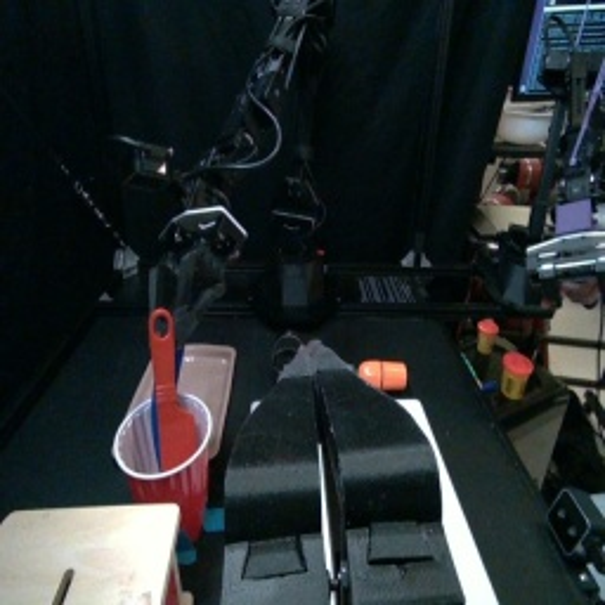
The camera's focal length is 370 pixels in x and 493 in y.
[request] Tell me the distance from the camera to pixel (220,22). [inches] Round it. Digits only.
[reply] 33
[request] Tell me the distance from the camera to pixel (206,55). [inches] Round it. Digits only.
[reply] 34
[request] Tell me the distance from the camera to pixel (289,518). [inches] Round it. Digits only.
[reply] 3
